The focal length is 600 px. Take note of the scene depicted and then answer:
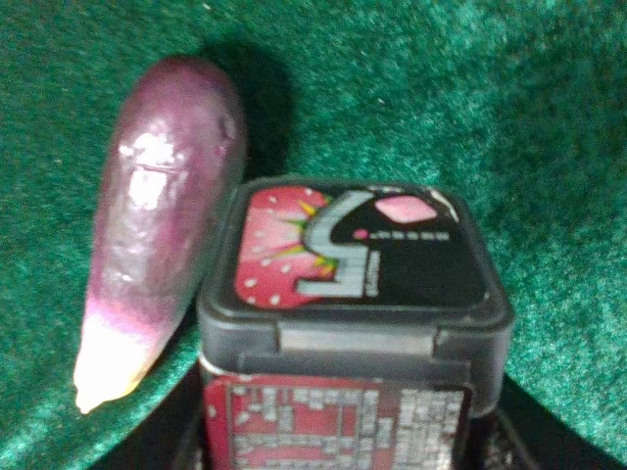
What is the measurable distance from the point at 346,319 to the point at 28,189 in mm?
204

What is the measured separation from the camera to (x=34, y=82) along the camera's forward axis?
0.220m

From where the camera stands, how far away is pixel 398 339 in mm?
74

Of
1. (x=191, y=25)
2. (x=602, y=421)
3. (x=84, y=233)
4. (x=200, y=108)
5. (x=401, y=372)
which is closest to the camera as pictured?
(x=401, y=372)

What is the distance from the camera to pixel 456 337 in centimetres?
7.4

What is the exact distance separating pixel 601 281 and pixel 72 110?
8.61 inches

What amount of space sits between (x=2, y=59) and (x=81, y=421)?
6.73 inches

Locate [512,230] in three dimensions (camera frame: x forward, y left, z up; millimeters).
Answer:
(238, -78, 2)

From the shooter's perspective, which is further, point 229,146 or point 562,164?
point 562,164

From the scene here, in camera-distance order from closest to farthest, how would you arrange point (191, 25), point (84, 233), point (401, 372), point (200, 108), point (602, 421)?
1. point (401, 372)
2. point (200, 108)
3. point (191, 25)
4. point (84, 233)
5. point (602, 421)

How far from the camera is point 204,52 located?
0.212 meters

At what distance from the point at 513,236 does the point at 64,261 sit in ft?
0.608

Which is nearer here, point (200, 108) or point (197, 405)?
point (197, 405)

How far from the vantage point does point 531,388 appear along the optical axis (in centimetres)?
27.3

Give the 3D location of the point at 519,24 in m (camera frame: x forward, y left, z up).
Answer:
(0.204, -0.069, 0.071)

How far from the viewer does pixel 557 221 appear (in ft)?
0.773

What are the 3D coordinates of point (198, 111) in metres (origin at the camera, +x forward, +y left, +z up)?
(0.184, 0.036, 0.038)

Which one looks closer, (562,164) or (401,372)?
(401,372)

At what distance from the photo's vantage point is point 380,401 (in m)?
0.078

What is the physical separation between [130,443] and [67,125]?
178 millimetres

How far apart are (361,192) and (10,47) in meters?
0.174

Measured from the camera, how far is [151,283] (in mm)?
209

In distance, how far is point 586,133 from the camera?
0.220m
